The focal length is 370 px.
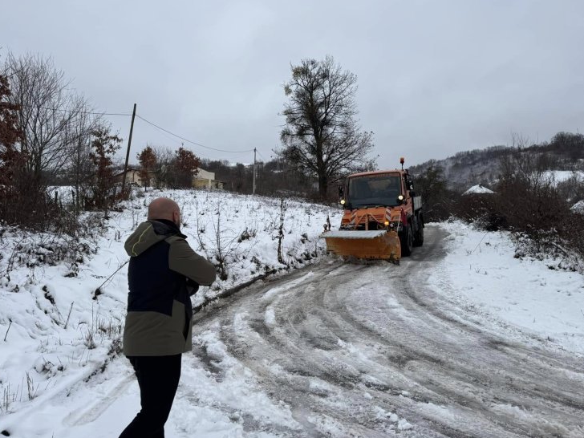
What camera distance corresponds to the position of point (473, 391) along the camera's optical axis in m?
3.65

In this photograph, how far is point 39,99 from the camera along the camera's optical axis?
11.7 meters

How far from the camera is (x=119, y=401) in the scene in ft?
11.8

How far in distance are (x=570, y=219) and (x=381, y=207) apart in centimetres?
468

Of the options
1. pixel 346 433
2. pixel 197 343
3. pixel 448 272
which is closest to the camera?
pixel 346 433

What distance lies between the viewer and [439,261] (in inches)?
424

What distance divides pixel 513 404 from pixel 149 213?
358cm

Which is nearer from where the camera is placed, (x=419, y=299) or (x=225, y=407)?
(x=225, y=407)

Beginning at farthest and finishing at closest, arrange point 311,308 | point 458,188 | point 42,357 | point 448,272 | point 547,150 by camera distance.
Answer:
point 458,188 > point 547,150 > point 448,272 > point 311,308 > point 42,357

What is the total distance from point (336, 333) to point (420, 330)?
1.22 m

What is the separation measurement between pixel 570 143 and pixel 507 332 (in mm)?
8485

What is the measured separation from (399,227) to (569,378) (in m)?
6.90

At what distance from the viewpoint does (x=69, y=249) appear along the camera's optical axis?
23.6 ft

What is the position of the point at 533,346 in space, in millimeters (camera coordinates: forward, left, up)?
(4790, -3137, -1657)

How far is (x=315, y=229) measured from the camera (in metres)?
14.2

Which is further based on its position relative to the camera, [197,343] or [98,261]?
[98,261]

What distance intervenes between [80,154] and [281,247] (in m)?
7.78

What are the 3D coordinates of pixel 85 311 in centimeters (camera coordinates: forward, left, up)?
(571, 315, -141)

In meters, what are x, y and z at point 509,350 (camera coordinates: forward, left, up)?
(4.67, -2.75, -1.66)

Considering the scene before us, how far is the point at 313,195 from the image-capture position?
30.8m

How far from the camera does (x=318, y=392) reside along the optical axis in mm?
3657

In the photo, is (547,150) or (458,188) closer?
(547,150)

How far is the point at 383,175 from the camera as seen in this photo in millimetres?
11818
